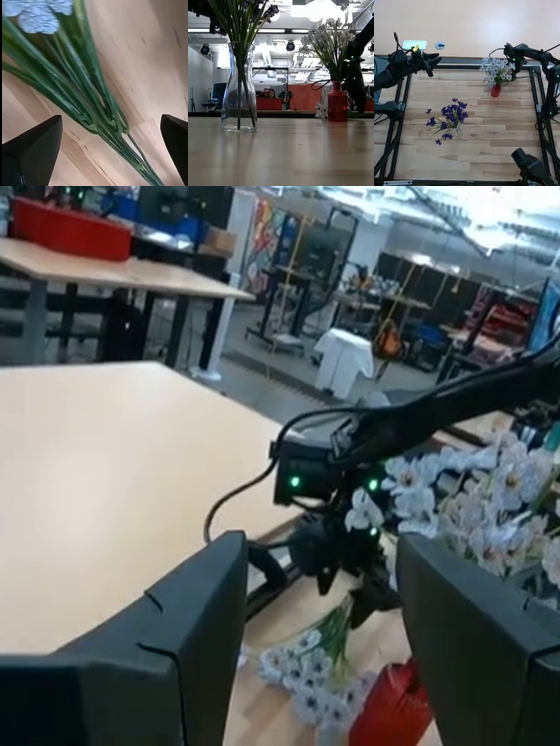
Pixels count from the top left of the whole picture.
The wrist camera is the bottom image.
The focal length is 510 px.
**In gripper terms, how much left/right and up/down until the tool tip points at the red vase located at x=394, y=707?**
right 8.9 cm / down 29.6 cm

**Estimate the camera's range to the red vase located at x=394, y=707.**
44.7 cm

